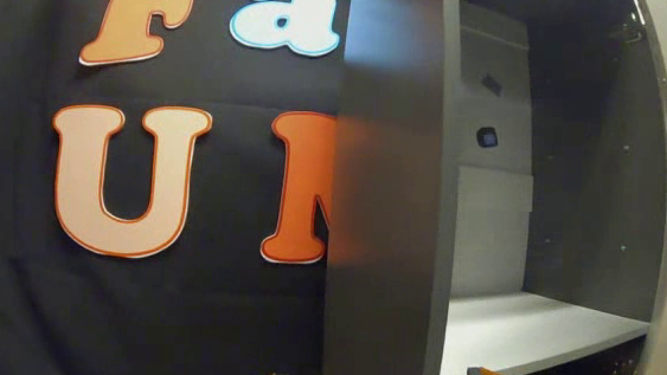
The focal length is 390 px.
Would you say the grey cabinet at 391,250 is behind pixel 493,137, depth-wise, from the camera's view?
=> No
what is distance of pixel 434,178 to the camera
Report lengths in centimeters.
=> 26.4 centimeters
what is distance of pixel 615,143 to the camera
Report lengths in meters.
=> 0.434 meters
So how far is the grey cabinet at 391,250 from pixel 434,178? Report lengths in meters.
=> 0.100 meters
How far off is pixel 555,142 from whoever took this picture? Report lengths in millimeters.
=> 563 millimeters
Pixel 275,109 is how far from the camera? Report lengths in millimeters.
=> 672 millimeters
